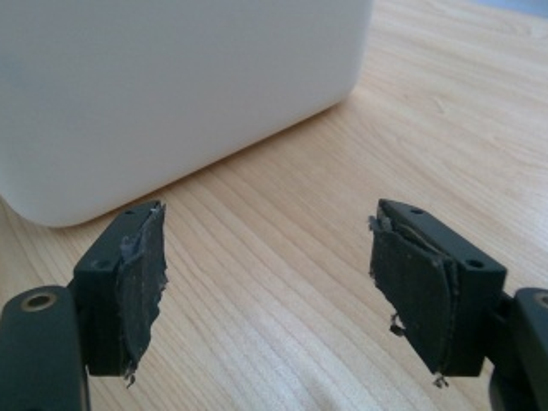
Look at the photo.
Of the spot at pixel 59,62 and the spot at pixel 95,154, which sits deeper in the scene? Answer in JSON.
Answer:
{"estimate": "spot at pixel 95,154"}
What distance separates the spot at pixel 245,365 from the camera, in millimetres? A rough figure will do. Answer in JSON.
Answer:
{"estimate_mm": 153}
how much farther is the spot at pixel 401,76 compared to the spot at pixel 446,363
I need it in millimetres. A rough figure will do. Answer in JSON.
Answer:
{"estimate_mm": 235}
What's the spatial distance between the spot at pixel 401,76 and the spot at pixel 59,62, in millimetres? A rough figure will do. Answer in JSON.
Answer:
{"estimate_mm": 263}
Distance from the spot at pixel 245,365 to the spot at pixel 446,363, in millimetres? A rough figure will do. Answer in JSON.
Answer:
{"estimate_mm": 93}
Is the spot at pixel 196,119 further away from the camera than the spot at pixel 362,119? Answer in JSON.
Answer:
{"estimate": false}
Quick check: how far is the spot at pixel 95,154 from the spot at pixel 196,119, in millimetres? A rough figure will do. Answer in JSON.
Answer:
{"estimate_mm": 55}
